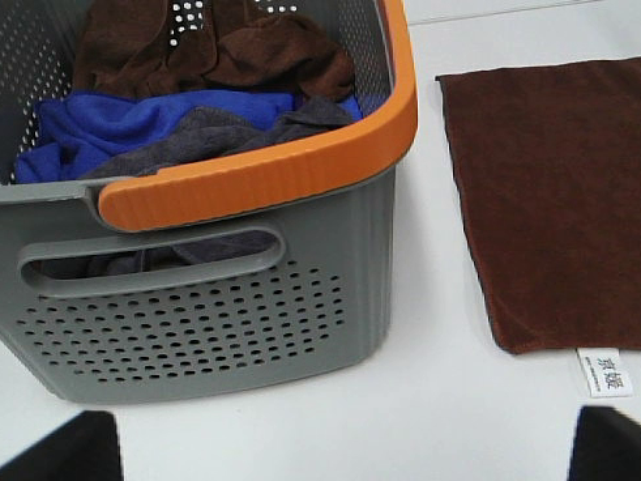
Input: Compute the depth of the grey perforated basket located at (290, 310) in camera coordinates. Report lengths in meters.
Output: 0.354m
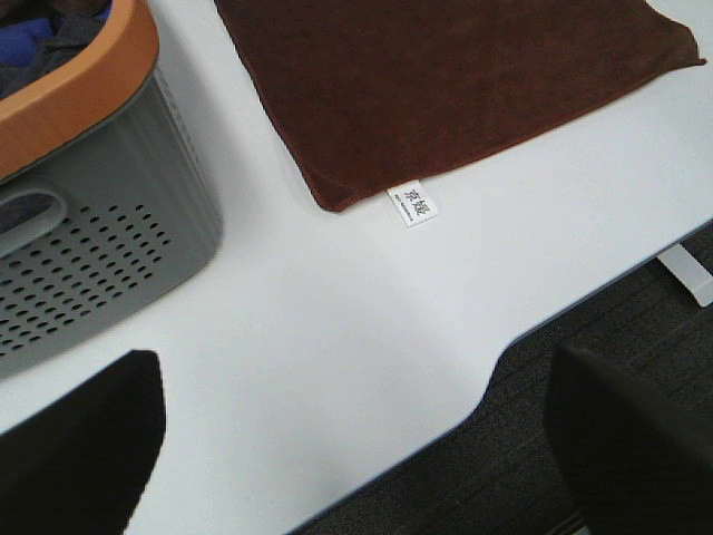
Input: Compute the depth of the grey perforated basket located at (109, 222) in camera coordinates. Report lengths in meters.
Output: 0.286m
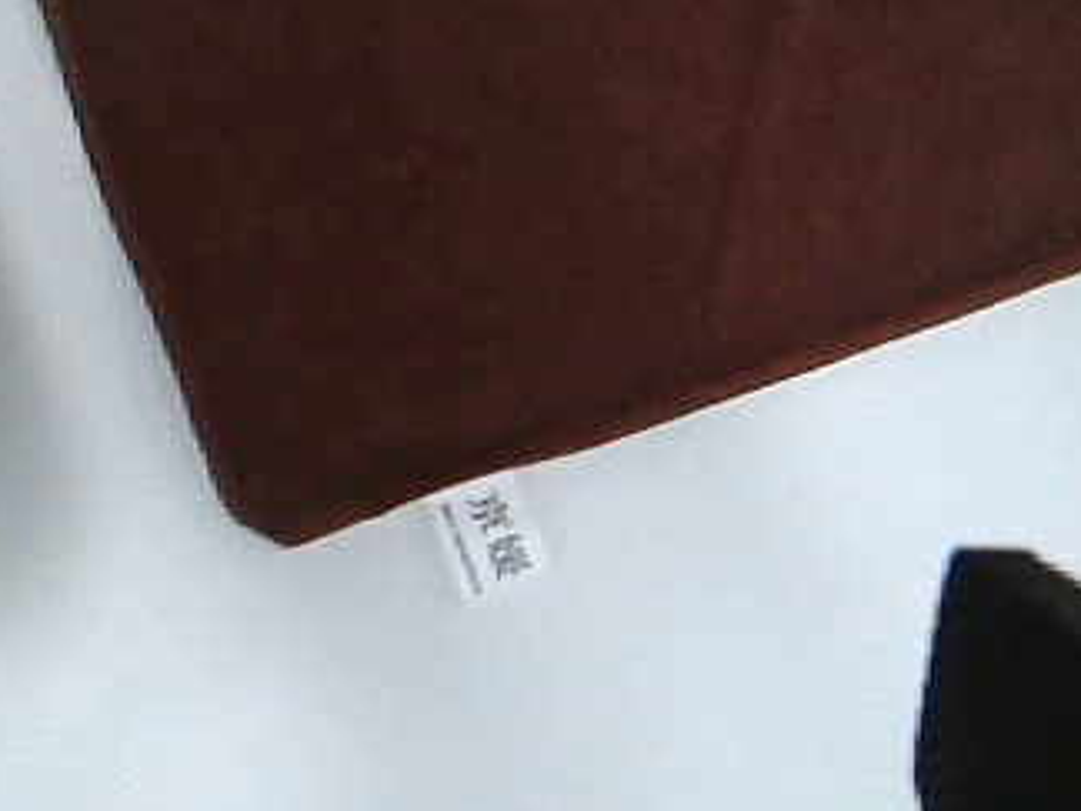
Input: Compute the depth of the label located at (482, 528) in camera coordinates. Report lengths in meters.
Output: 0.439m
